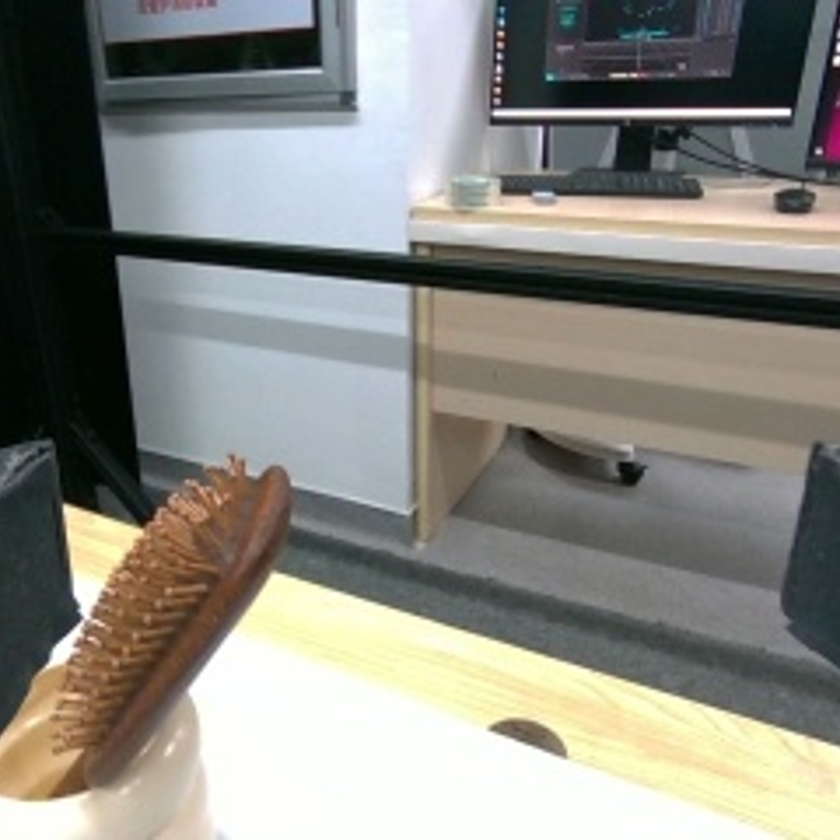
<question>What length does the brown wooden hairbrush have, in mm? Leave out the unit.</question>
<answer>124</answer>
